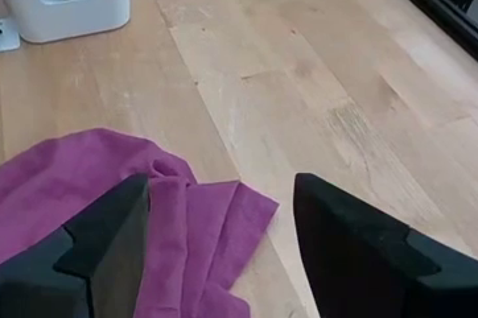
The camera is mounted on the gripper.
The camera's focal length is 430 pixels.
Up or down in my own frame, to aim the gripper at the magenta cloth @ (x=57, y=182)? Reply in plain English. To aim directly at the magenta cloth @ (x=57, y=182), the end effector must shift, in its own frame, down.
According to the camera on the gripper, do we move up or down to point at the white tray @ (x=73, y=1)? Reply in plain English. Go up.
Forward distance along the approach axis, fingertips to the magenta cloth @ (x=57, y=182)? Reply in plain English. 18.9 cm forward.
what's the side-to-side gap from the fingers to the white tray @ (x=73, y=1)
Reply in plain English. Roughly 12.3 cm to the left.
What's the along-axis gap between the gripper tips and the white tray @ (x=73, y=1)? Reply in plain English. Roughly 35.5 cm ahead of the tips.
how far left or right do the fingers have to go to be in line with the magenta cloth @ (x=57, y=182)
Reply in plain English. 10.6 cm to the left to line up with the magenta cloth @ (x=57, y=182).
